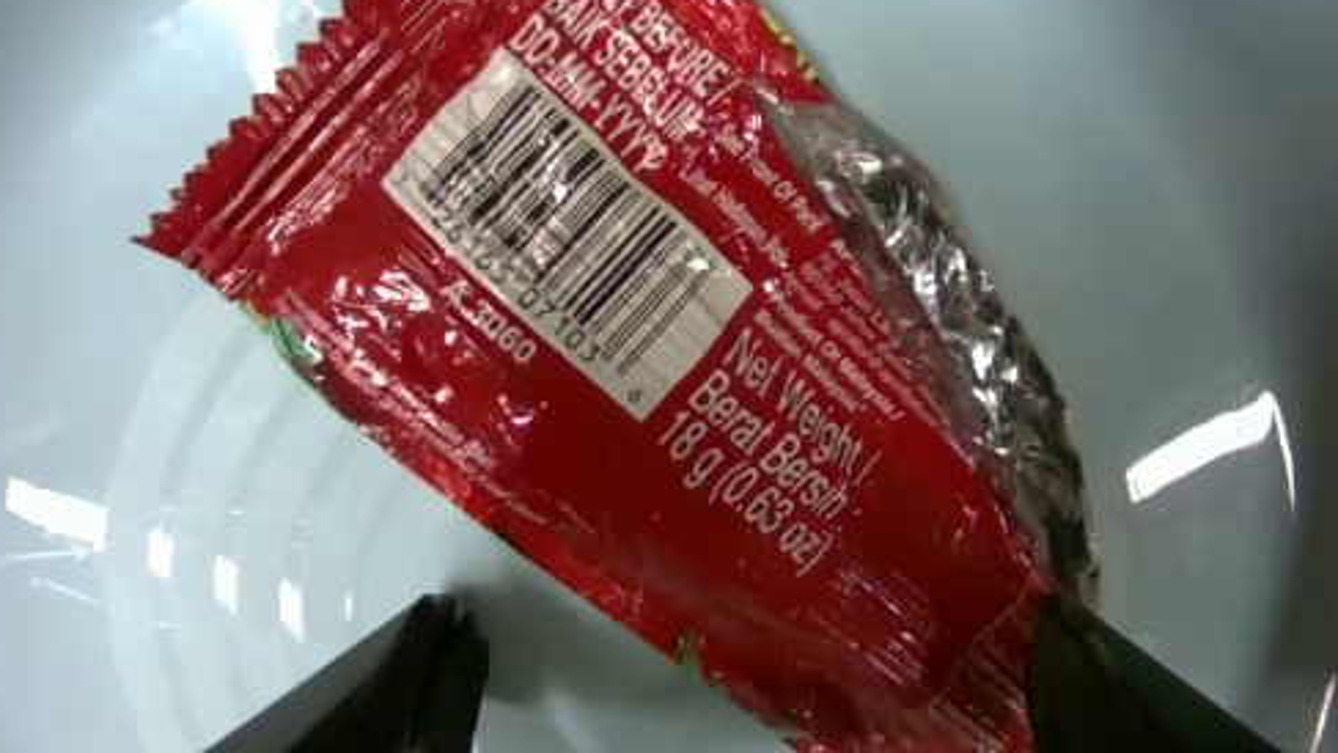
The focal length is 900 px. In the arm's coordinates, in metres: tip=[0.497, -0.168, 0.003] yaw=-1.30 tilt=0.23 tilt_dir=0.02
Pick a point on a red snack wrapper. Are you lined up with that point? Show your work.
Red snack wrapper: at (671, 300)
Spot straight below the gripper: (746, 643)
Gap right in the image ≈ -0.007 m
Gap up in the image ≈ 0.037 m
Image right, in the arm's axes = (cos(yaw), sin(yaw)) = (cos(-1.30), sin(-1.30)) = (0.267, -0.964)
Image up, in the arm's axes = (-sin(yaw), cos(yaw)) = (0.964, 0.267)
Move = gap right × image right + gap up × image up = -0.007 × (0.267, -0.964) + 0.037 × (0.964, 0.267) = (0.034, 0.017) m
Goal = tip + move = (0.497, -0.168) + (0.034, 0.017) = (0.531, -0.151) m
Length of the move = √(0.034² + 0.017²) = 0.038 m
Lined up (within 0.02 m)? 0.038 ≥ 0.02, so no
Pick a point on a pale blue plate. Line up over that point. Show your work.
Pale blue plate: at (1193, 158)
Spot straight below the gripper: (746, 643)
Gap right in the image ≈ 0.043 m
Gap up in the image ≈ 0.051 m
Image right, in the arm's axes = (cos(yaw), sin(yaw)) = (cos(-1.30), sin(-1.30)) = (0.267, -0.964)
Image up, in the arm's axes = (-sin(yaw), cos(yaw)) = (0.964, 0.267)
Move = gap right × image right + gap up × image up = 0.043 × (0.267, -0.964) + 0.051 × (0.964, 0.267) = (0.061, -0.028) m
Goal = tip + move = (0.497, -0.168) + (0.061, -0.028) = (0.558, -0.196) m
Length of the move = √(0.061² + (-0.028)²) = 0.067 m
Lined up to begin with (within 0.02 m)? 0.067 ≥ 0.02, so no
